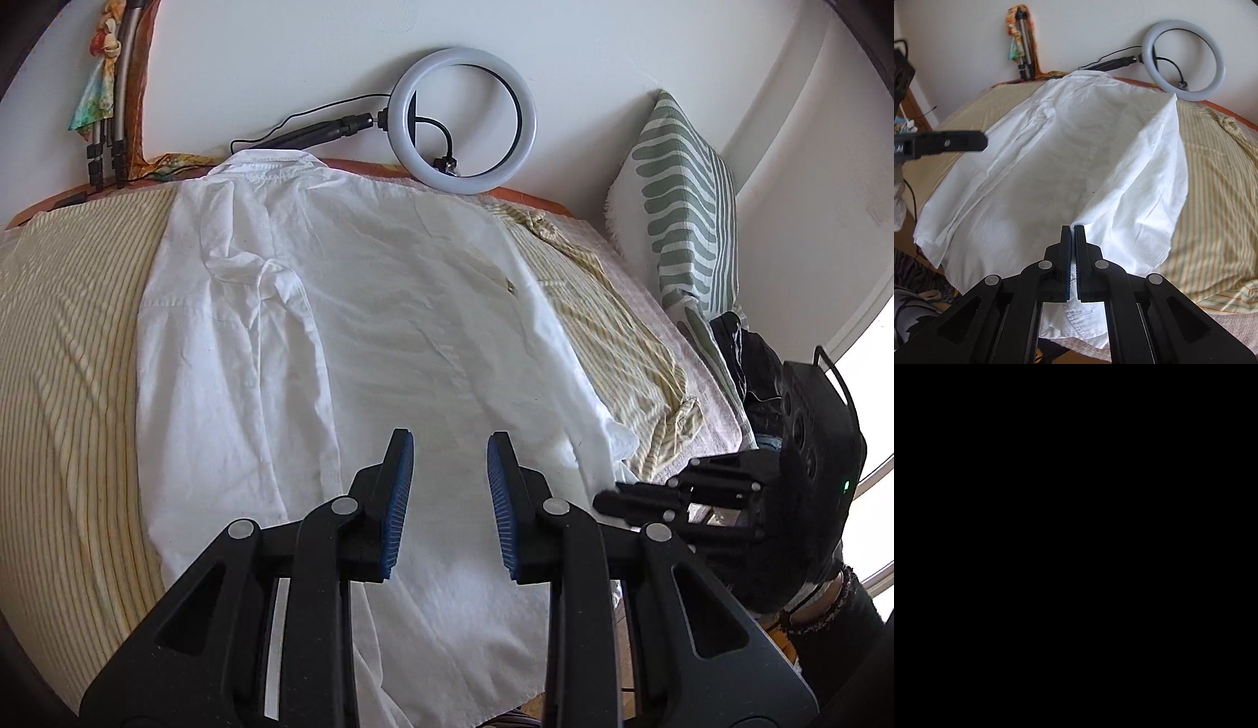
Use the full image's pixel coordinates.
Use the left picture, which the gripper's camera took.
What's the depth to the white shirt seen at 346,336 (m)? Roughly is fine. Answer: about 0.25m
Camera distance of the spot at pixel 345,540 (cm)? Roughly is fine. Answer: about 6cm
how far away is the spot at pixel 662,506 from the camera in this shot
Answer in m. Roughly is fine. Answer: about 0.15m
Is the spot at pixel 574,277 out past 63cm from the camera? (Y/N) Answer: N
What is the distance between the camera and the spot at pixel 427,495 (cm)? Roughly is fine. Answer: about 20cm
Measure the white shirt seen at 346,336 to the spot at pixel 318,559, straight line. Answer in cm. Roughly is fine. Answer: about 21cm
